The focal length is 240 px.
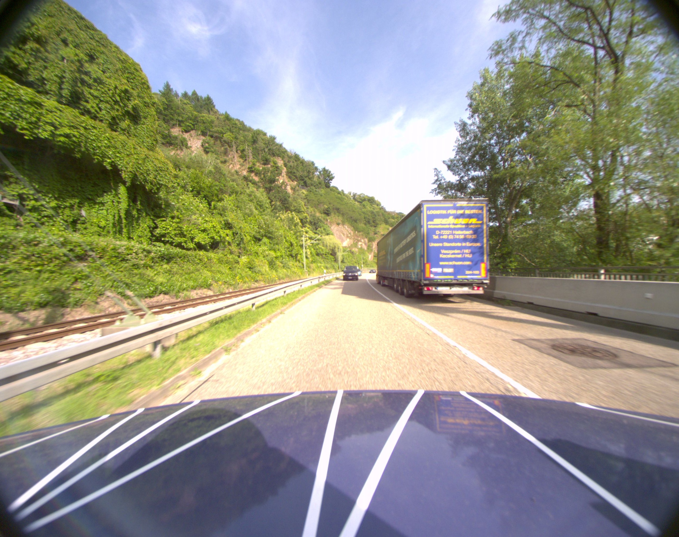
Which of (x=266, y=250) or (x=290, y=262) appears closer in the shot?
(x=266, y=250)

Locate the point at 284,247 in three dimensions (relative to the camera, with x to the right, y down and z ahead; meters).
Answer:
(-9.29, -3.89, 39.07)

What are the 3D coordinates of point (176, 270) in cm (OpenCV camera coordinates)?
(-991, -1, 1440)

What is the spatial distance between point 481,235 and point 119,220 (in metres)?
20.6

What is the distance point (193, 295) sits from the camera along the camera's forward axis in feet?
47.1

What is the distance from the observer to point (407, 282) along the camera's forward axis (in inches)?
463

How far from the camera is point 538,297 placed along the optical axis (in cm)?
783

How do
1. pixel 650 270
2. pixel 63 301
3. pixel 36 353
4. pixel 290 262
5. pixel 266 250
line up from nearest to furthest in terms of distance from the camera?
pixel 36 353 → pixel 650 270 → pixel 63 301 → pixel 266 250 → pixel 290 262

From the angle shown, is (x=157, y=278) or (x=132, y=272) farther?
(x=157, y=278)

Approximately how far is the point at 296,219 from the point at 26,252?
1951 inches

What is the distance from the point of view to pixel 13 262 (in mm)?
7873

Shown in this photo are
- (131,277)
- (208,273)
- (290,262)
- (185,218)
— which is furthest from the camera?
(290,262)

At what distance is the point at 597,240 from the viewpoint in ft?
26.3

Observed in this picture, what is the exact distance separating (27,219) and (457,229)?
62.9 feet

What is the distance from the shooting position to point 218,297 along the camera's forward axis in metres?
14.0

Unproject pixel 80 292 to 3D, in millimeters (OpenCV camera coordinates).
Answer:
(-9988, 826, 9158)

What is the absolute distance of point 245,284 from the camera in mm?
20484

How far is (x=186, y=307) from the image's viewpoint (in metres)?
11.3

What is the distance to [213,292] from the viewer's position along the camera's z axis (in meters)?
16.3

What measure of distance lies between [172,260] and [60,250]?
5457 mm

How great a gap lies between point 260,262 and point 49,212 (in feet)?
52.7

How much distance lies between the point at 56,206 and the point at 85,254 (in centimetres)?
499

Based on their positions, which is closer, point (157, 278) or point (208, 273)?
point (157, 278)
